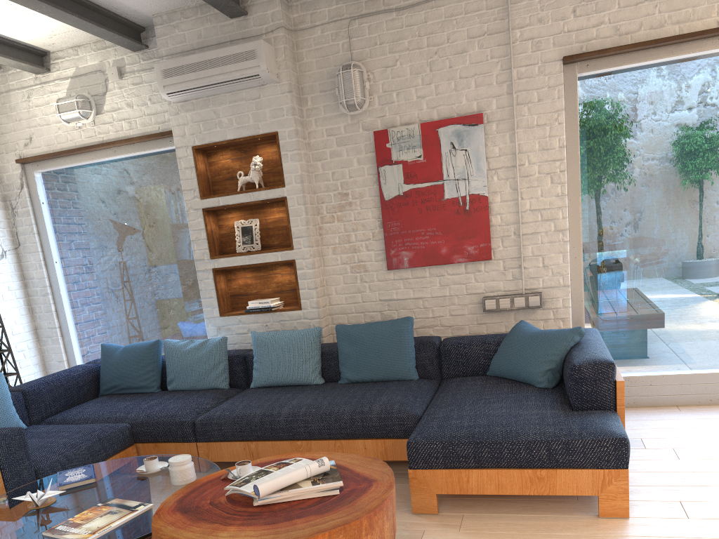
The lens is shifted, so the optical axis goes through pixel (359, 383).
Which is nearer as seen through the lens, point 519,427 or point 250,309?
point 519,427

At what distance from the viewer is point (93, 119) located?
4748 mm

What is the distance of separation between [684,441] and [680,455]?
24 cm

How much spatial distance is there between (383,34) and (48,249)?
10.8 ft

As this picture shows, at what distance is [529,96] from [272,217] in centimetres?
196

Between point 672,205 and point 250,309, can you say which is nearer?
point 672,205

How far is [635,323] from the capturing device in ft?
13.8

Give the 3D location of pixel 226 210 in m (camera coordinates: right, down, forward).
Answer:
(-1.02, -1.33, 4.69)

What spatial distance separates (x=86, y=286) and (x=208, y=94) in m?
2.06

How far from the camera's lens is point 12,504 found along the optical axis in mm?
2655

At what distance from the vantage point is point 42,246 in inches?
208

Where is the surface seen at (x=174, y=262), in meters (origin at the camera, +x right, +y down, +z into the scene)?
(-1.52, -1.00, 5.04)

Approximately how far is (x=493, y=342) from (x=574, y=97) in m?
1.64

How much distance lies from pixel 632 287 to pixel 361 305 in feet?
6.18

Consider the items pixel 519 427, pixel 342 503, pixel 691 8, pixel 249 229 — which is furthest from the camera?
pixel 249 229

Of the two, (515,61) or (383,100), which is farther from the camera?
(383,100)

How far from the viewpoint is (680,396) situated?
417 centimetres

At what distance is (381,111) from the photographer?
4207 millimetres

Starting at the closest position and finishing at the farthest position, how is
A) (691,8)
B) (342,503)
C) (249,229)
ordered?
(342,503), (691,8), (249,229)

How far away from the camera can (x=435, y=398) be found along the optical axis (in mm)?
3621

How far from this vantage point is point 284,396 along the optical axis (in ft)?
12.9

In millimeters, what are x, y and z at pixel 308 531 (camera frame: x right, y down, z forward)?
(-167, 486, 2007)

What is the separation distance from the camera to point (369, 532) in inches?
82.5
